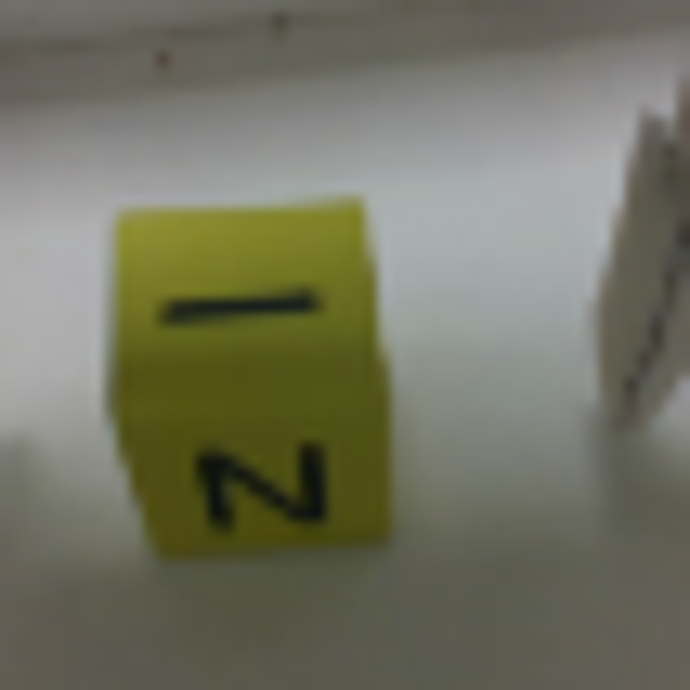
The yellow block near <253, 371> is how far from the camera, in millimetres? I'd estimate 149 millimetres.
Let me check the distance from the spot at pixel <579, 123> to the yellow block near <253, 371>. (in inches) They're about 3.9 inches apart.
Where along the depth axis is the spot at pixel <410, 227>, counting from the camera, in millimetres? About 213 millimetres from the camera.
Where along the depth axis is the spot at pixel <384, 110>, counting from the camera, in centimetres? Approximately 23.0 centimetres.
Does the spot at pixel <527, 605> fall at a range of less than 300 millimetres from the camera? Yes
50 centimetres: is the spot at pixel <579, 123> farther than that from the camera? No
